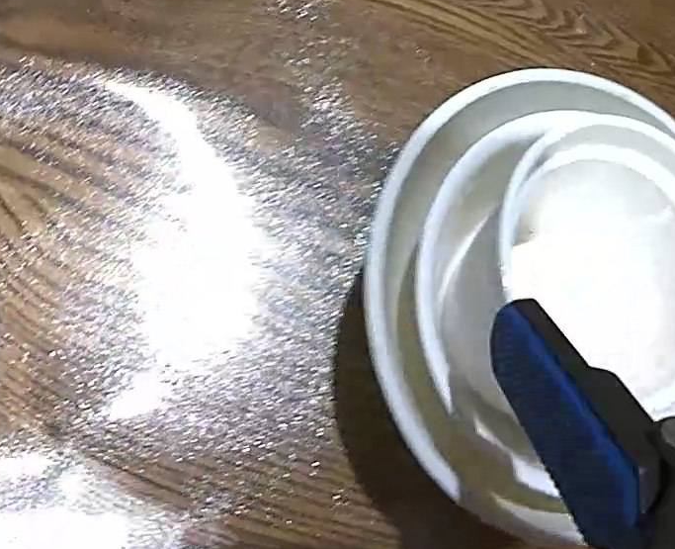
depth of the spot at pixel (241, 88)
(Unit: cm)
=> roughly 21.4 cm
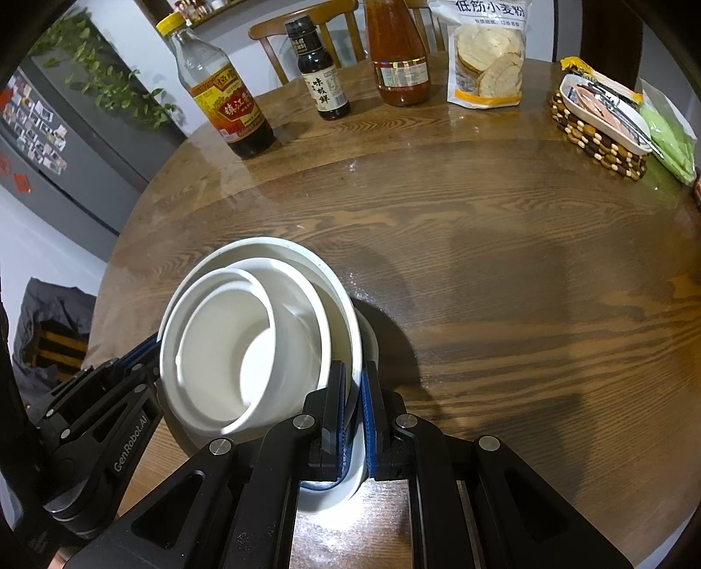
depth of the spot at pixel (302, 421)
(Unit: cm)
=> roughly 7.9 cm
